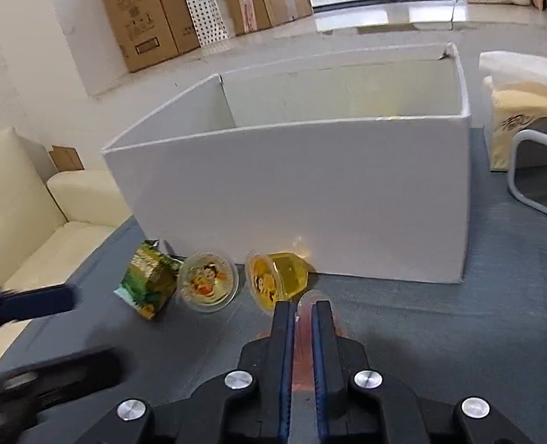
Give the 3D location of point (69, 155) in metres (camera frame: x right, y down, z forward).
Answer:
(-0.757, -0.244, 1.102)

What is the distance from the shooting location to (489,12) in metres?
0.426

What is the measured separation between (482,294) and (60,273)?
1.026 m

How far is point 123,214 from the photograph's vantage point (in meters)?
0.910

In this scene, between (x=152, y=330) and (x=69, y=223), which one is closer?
(x=152, y=330)

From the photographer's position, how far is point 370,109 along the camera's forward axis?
35.5 cm

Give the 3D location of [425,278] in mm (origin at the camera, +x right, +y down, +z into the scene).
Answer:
(102, 38, 215)

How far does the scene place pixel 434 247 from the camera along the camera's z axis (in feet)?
0.637

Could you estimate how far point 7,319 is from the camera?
0.535 ft

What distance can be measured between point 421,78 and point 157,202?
28.1cm

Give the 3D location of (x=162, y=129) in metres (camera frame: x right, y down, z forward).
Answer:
(-0.117, -0.096, 0.340)

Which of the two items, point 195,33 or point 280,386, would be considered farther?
point 195,33

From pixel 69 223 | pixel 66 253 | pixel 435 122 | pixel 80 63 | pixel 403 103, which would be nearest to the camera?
pixel 435 122

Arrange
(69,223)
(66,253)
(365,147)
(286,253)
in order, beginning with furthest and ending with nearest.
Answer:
(69,223), (66,253), (286,253), (365,147)

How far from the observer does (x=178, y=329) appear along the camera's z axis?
0.816 feet

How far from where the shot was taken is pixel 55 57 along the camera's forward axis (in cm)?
79.6

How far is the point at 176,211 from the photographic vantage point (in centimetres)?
27.6

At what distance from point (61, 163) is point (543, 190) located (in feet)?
4.747

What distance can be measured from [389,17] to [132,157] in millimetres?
479

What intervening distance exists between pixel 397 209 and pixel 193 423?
16.2cm

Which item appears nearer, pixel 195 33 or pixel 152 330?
pixel 152 330

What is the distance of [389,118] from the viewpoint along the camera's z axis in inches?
6.22

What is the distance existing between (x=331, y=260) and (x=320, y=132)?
3.84 inches
